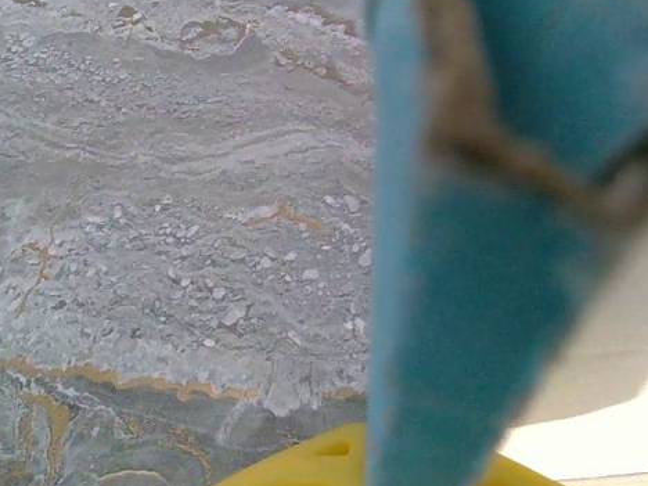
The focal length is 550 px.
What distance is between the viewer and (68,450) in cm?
13.4

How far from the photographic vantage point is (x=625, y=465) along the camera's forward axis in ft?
0.384

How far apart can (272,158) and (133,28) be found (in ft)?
0.221

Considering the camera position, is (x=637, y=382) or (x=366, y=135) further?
(x=366, y=135)

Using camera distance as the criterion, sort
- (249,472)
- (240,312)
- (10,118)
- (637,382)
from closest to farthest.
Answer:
(249,472), (637,382), (240,312), (10,118)

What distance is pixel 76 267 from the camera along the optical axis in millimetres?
152

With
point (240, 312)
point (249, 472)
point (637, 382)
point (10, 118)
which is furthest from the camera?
point (10, 118)

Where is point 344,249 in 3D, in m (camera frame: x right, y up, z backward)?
(0.006, -0.002, -0.150)

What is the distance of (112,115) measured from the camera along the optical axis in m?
0.170

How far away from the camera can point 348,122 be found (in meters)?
0.165

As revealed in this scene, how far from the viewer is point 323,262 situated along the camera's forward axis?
0.149 meters

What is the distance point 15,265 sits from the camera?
153 mm

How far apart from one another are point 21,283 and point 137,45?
8.2 cm

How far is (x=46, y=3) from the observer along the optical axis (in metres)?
0.187

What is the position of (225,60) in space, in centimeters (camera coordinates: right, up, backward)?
(-3.1, 5.8, -17.6)

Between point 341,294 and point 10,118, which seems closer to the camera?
point 341,294

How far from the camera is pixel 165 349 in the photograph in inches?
5.60

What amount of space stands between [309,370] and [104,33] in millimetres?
127

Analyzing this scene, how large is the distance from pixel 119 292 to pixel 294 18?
10.3 cm

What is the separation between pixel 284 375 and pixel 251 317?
0.058 ft

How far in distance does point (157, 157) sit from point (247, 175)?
0.027 m

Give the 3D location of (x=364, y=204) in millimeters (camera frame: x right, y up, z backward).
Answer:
(12, 11, -154)

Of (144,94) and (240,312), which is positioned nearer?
(240,312)
